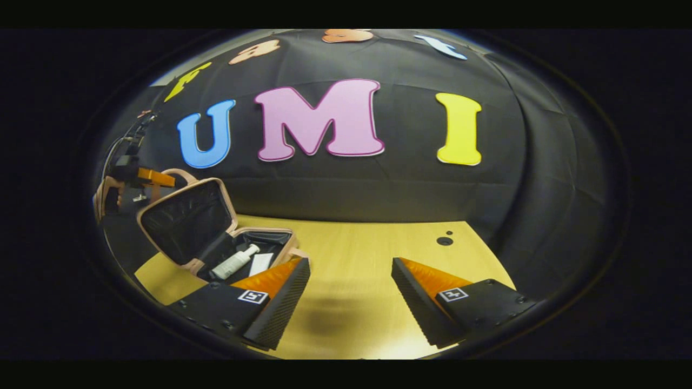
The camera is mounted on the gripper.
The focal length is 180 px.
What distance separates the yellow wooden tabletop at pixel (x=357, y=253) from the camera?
It's 46.0 centimetres away.
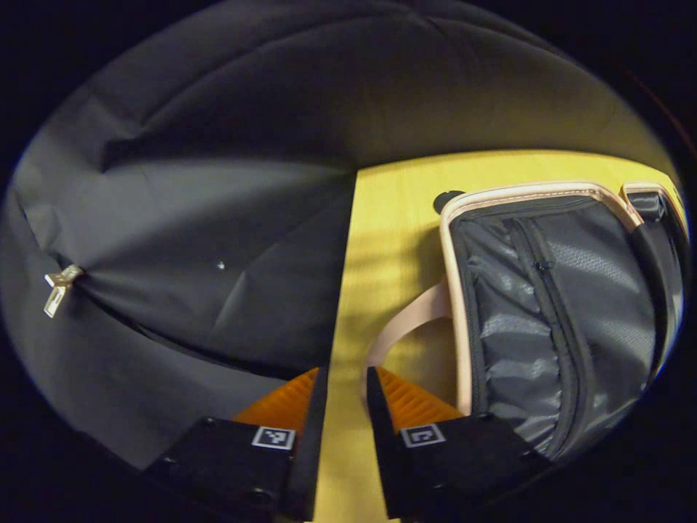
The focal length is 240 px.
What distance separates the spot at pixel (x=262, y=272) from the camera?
It's 43.6 centimetres away.
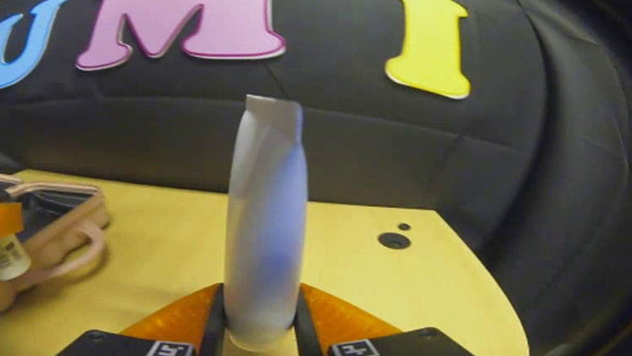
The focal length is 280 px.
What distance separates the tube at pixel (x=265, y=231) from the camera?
It's 8.9 centimetres away.
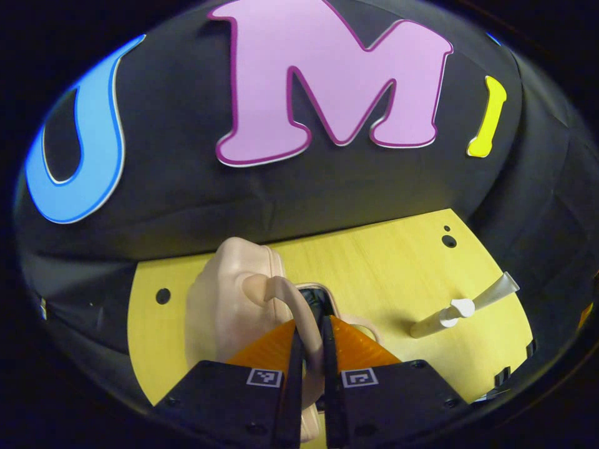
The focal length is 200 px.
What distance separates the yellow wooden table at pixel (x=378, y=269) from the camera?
It's 44.3 centimetres away.
